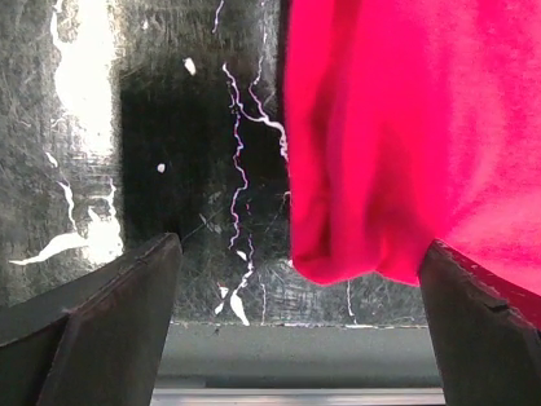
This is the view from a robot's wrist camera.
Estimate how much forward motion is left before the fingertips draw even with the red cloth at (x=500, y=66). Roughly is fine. 4 centimetres.
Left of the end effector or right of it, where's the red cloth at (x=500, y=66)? Right.
